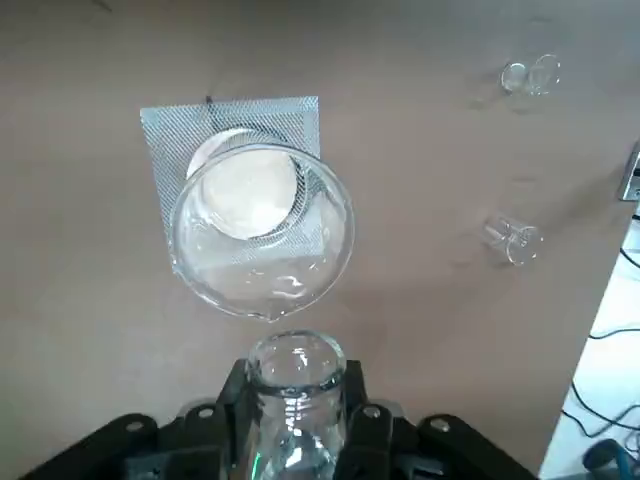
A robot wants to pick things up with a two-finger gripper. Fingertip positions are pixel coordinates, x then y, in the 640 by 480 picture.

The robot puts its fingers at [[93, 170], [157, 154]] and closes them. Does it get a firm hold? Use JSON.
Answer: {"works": false, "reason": "misses"}

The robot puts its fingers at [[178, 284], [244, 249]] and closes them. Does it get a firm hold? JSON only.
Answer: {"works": true}

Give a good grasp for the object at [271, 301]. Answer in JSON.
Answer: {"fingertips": [[161, 249], [218, 235]]}

